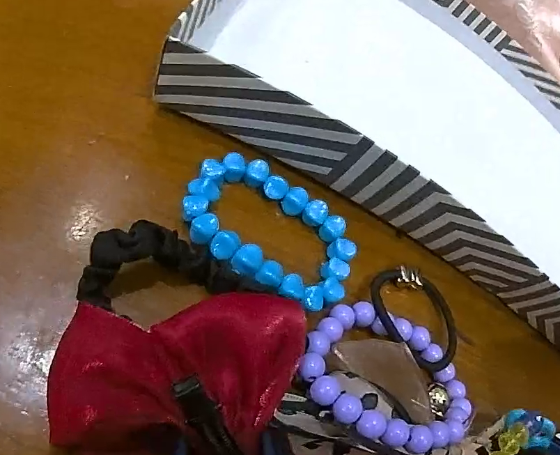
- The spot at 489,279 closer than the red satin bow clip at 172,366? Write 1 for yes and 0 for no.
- 0
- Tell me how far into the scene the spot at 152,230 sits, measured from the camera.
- 13.0 cm.
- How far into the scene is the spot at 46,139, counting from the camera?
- 14.6 cm.
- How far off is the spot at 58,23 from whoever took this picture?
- 17.8 cm.
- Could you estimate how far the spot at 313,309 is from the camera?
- 14.7 cm.
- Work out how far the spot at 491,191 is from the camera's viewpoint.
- 23.3 cm.
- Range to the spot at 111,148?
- 15.4 cm.
